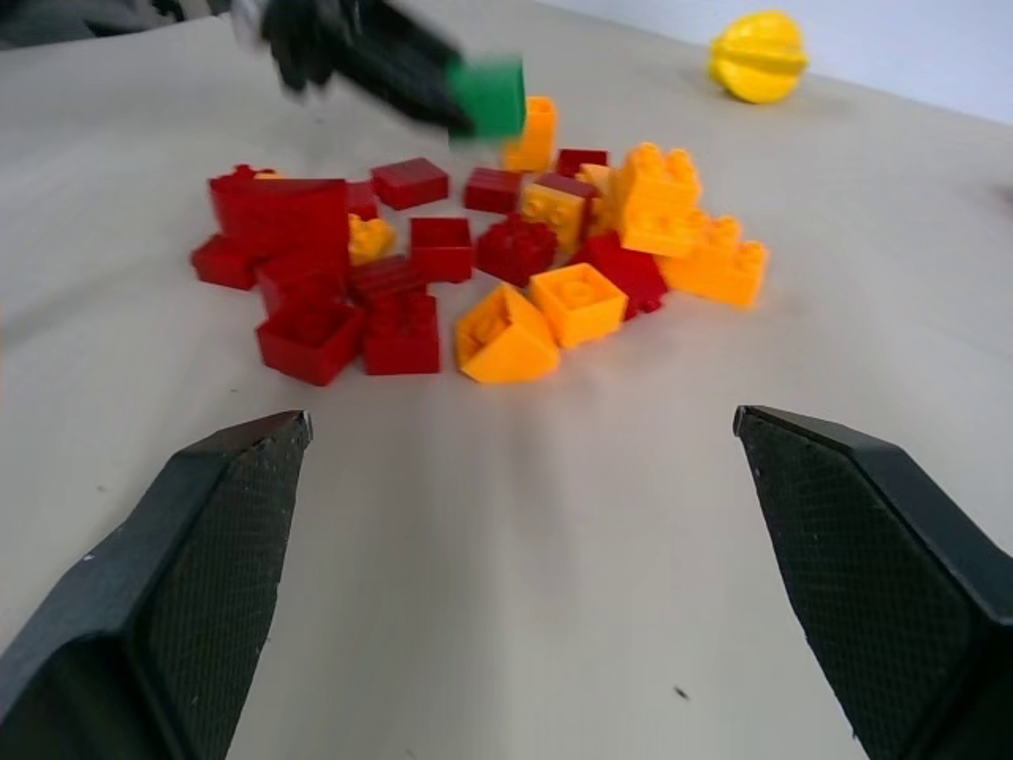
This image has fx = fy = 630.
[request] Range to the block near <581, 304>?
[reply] 26.6 cm
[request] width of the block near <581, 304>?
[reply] 3.4 cm
